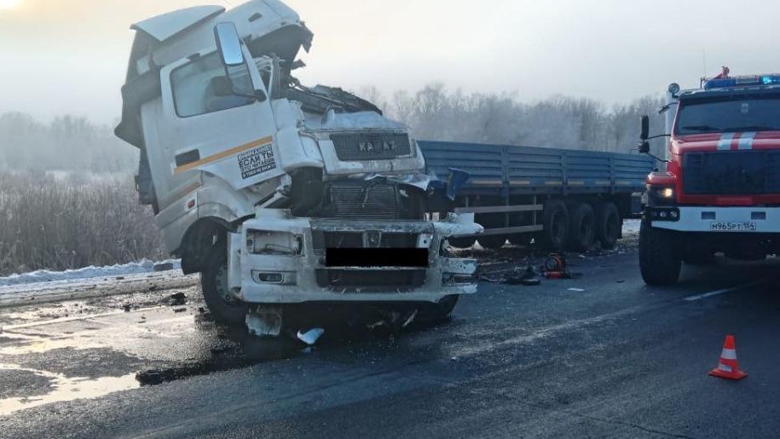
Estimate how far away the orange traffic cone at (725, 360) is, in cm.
527.7
